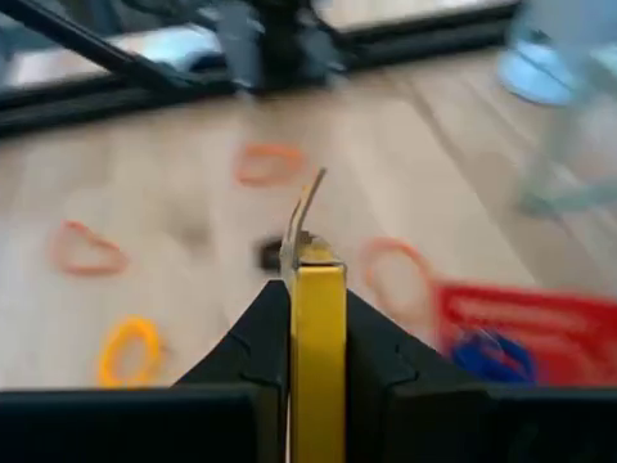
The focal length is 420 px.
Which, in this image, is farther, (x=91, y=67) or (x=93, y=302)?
(x=91, y=67)

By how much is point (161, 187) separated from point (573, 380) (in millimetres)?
358

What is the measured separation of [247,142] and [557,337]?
1.027 feet

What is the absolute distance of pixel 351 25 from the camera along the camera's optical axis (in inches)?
21.81

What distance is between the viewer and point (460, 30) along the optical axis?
1.755 feet

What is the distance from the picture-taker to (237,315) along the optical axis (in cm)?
31.1

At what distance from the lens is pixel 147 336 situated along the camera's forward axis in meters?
0.296

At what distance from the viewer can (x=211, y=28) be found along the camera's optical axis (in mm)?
546

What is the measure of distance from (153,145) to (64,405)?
43.5 centimetres

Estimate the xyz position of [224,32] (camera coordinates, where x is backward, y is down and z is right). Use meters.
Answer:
(-0.501, -0.244, -0.104)

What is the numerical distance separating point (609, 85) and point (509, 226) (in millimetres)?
130

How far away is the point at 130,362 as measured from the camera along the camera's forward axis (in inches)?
11.31

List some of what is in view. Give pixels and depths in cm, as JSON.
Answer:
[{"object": "box", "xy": [318, 347], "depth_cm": 7.7}]

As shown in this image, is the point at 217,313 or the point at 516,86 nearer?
the point at 217,313

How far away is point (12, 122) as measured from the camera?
0.433 metres

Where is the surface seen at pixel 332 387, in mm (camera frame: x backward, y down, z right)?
(-76, 28, 4)

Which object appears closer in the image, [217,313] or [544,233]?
[217,313]

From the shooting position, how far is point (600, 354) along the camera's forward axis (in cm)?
27.3
